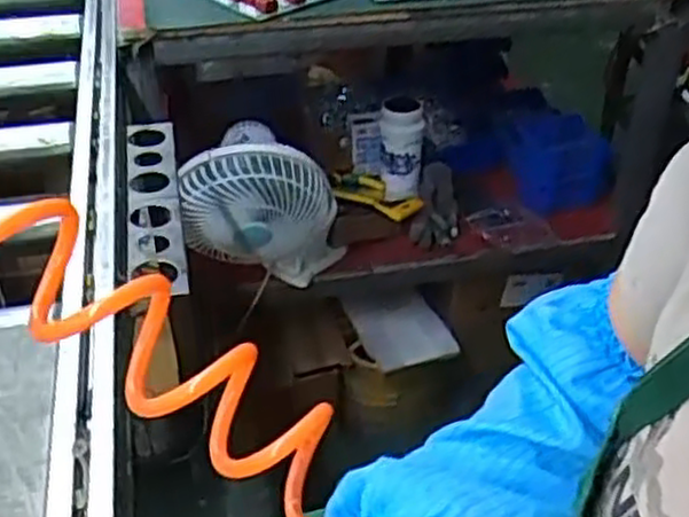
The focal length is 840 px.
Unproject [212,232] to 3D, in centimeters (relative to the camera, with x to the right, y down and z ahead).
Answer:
(-16.5, -3.3, 106.1)

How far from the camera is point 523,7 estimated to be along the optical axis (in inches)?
41.78

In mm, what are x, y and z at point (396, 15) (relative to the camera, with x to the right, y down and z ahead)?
(63, -299, 1030)

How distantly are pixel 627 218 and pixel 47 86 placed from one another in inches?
33.37

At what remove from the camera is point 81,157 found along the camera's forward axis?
896 millimetres

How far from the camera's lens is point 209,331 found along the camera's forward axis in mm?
1222

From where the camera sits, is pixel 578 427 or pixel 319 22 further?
pixel 319 22

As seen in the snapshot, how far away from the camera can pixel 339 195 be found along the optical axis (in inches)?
51.90

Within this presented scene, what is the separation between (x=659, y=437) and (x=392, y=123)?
1.051 metres

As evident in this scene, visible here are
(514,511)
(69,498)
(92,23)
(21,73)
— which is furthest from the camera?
(92,23)

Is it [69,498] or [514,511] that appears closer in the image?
[514,511]

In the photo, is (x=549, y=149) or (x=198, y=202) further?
(x=549, y=149)

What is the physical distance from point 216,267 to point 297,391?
0.277 meters

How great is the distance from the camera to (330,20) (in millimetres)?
1015

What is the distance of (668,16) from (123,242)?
0.784 metres

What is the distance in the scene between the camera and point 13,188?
90.5cm

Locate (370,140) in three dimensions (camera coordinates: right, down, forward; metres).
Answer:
(0.045, -0.200, 1.425)

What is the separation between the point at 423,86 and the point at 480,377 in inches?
22.36

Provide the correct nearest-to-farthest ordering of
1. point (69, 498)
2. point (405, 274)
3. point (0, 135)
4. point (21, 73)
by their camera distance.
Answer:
1. point (69, 498)
2. point (0, 135)
3. point (21, 73)
4. point (405, 274)

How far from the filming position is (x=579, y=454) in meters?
0.365

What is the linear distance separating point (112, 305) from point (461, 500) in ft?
0.541

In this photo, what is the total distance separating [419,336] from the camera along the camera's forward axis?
1335mm

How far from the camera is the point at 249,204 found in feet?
3.434
